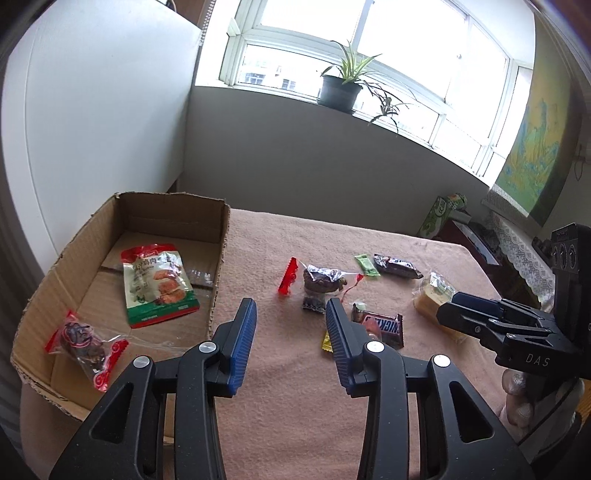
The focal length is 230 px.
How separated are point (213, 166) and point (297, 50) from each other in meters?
1.03

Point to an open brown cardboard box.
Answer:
(222, 236)

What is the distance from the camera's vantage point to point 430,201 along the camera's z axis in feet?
3.07

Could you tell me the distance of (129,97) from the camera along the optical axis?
0.862ft

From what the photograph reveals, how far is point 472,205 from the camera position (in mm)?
973

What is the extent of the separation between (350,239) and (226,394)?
0.35m

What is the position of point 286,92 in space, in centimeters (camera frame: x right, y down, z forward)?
(-3.4, -97.0, 121.3)

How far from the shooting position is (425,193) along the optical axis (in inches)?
35.66

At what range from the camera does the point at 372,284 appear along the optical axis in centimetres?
31.3

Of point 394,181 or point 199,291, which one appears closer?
point 199,291

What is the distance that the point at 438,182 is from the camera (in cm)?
87.4

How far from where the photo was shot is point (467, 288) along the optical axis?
37.0 cm

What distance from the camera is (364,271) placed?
330 mm

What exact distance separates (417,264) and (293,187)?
563 mm

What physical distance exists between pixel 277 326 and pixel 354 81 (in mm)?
785

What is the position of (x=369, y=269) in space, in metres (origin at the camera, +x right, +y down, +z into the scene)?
(0.119, 0.037, 0.332)

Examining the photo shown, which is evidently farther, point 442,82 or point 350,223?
point 442,82

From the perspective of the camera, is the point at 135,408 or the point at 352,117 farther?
the point at 352,117
